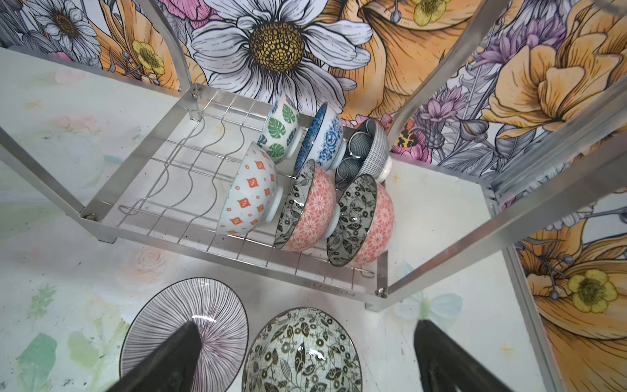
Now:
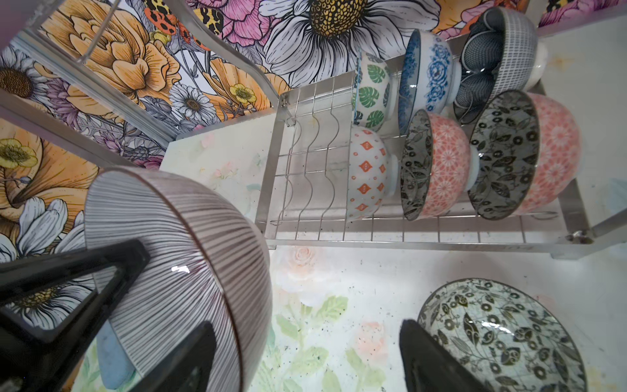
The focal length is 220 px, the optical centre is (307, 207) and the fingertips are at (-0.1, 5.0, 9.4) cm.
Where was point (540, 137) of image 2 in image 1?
[375, 211]
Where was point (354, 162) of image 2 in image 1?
[243, 174]
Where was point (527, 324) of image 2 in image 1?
[340, 366]
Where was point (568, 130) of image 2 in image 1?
[389, 214]
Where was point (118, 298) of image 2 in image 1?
out of view
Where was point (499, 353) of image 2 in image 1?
[311, 385]
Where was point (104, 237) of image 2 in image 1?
out of view
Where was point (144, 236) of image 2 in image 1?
out of view
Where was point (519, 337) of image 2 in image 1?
[331, 375]
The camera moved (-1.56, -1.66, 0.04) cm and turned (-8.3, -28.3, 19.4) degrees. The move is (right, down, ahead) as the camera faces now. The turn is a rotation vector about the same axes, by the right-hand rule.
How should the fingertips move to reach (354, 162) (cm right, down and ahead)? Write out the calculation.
Same point in image 1: (243, 174)
Lens distortion: small
With the camera's turn undone = (243, 174) rotated by (8.3, 28.3, -19.4) degrees = (339, 147)
Parallax in x = 339 - 354 = -15 px
Pixels from centre = 339 - 307 = 32 px
Depth = (focal length × move right - pixels from centre × move ahead) / parallax = (220 × (-1.56) - 32 × 0.04) / (-15) = (-343.2 - 1.28) / (-15) = -344.48 / (-15) = 23.0 cm
Right of the camera ≈ 5.0 cm
Down from the camera ≈ -4.4 cm
From the fingertips = (right, down, depth) - fingertips = (5.0, -4.4, 23.0) - (-0.1, 5.0, 9.4) = (5.1, -9.4, 13.6) cm
Would closing now pinch that exact spot? no
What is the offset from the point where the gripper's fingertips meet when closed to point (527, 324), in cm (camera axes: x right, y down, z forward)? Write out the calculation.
Same point in image 1: (340, 366)
Lens distortion: small, but non-square pixels can throw off triangulation
Estimated depth ≈ 20.7 cm
Right of the camera ≈ 20.9 cm
Down from the camera ≈ 10.3 cm
From the fingertips = (right, down, depth) - fingertips = (20.9, 10.3, 20.7) - (-0.1, 5.0, 9.4) = (21.0, 5.3, 11.3) cm
Would closing now pinch that exact spot? no
